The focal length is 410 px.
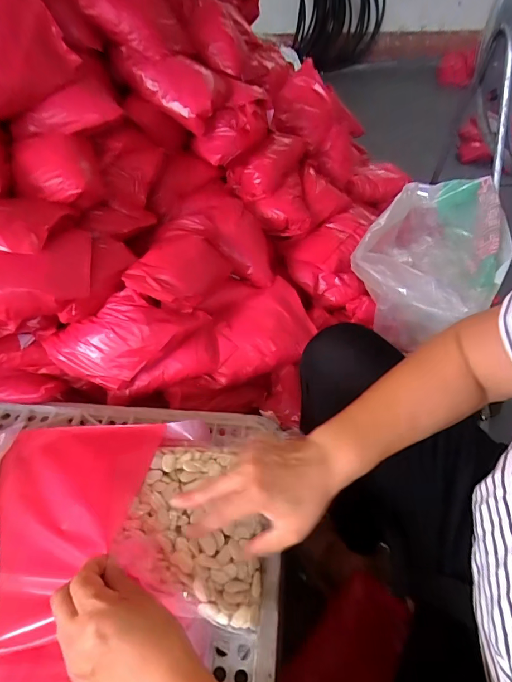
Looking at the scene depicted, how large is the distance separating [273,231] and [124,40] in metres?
0.42

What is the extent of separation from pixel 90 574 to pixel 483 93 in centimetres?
138.6

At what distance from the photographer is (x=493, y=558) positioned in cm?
28.7

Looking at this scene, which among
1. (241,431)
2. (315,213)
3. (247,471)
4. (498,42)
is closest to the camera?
(247,471)

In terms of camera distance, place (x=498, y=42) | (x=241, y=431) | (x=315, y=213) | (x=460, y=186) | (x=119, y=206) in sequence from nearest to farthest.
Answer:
(x=241, y=431), (x=119, y=206), (x=460, y=186), (x=315, y=213), (x=498, y=42)

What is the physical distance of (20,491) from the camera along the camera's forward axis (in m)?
0.46

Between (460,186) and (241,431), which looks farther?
(460,186)

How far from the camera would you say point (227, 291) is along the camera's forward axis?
756 mm

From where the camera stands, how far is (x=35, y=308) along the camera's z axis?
55.7 cm

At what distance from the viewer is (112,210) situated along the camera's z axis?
0.69 metres

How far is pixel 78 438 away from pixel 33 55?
53.5 centimetres

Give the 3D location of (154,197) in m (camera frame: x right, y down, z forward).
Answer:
(-0.191, -0.271, 0.775)

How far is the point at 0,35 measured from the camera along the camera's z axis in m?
0.55

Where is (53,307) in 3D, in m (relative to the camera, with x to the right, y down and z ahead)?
(-0.282, -0.047, 0.571)

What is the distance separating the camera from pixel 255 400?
731mm

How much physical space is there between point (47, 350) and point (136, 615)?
459mm

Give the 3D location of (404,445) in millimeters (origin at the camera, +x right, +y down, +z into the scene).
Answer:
(147, 103, 406)

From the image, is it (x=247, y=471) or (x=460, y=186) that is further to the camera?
(x=460, y=186)

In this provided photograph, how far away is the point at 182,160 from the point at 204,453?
0.58 metres

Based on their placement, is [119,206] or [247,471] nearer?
[247,471]

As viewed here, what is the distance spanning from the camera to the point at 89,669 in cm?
28.0

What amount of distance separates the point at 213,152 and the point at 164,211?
149mm

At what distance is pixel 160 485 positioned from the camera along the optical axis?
1.474 feet
